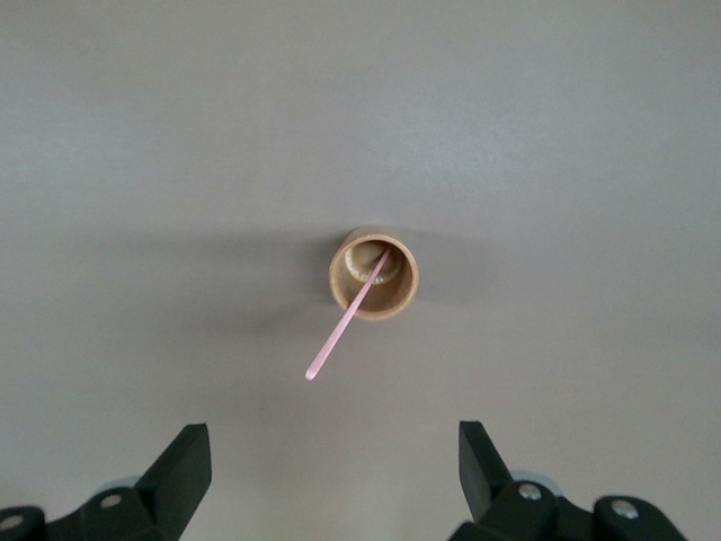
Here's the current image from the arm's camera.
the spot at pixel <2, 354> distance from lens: 56.1 centimeters.
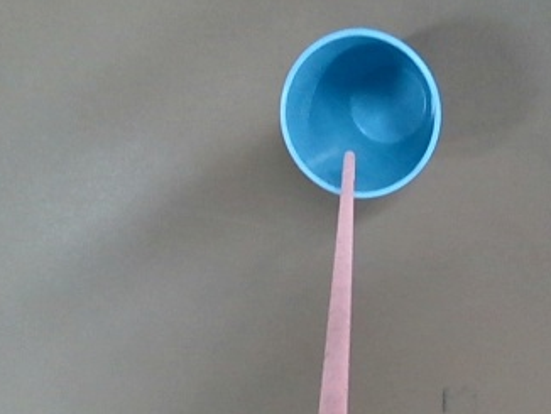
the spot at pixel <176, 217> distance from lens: 47.1 centimeters.
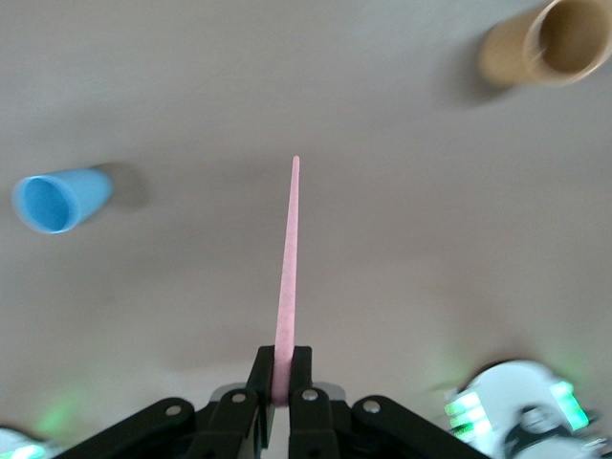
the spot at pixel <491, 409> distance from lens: 59.9 centimeters.
